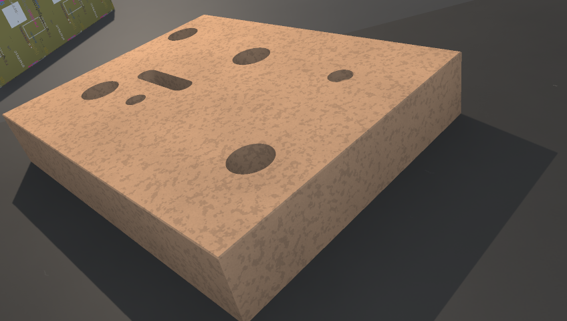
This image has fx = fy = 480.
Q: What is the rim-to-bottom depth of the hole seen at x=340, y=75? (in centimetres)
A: approx. 0.4 cm
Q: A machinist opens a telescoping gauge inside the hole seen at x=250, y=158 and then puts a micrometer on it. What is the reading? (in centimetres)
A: approx. 2.1 cm
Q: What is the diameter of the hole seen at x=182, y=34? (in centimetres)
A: approx. 2.2 cm
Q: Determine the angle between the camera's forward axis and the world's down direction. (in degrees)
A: approx. 55 degrees
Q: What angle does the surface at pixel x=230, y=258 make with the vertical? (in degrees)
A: approx. 0 degrees
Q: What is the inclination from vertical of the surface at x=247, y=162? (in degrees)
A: approx. 0 degrees
